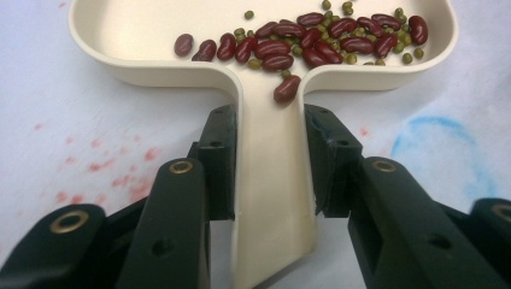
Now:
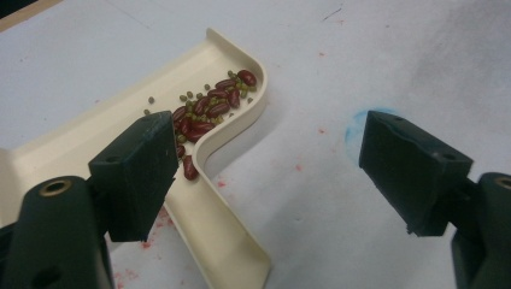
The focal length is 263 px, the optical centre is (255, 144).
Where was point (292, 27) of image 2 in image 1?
out of view
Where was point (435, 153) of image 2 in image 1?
on the gripper
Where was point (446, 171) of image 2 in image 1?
on the gripper
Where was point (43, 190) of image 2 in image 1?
on the gripper
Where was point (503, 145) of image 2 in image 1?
out of view
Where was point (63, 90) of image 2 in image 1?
out of view
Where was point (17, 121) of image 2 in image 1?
out of view
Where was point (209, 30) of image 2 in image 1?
out of view
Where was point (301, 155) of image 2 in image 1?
hidden
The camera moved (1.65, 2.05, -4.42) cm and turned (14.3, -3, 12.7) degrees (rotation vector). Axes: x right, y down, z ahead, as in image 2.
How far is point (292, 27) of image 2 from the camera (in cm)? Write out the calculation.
Same point in image 1: out of view, so can't triangulate
Depth by eye ≈ 22.3 cm
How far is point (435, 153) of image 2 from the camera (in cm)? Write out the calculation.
Same point in image 1: it moves with the camera, so can't triangulate
Depth by eye ≈ 7.2 cm
